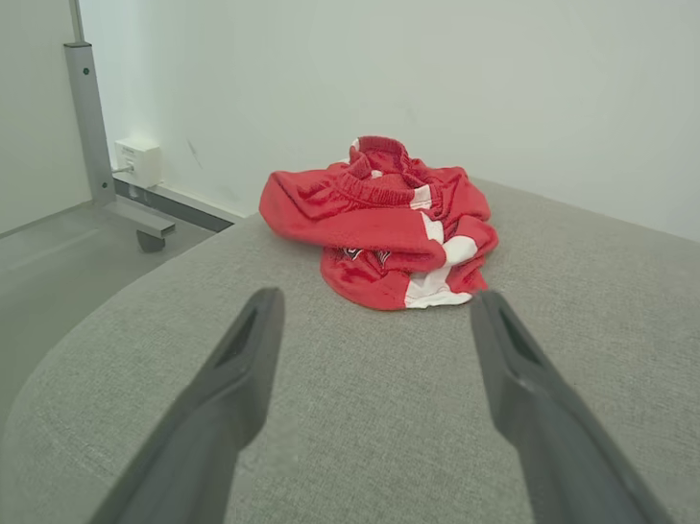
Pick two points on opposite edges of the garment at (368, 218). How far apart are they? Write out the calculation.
Actual span ≈ 17.8 cm
Edges: (270, 176), (481, 267)
Apparent span = √((481 − 270)² + (267 − 176)²) = 230 px
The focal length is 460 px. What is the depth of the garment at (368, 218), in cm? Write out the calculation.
Depth = focal length × actual span / apparent span = 460 × 17.8 / 230 = 35.6 cm
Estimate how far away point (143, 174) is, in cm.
98.6
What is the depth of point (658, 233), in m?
0.45
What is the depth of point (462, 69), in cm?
67.8
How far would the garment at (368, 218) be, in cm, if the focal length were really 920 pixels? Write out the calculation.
Depth = focal length × actual span / apparent span = 920 × 17.8 / 230 = 71.2 cm
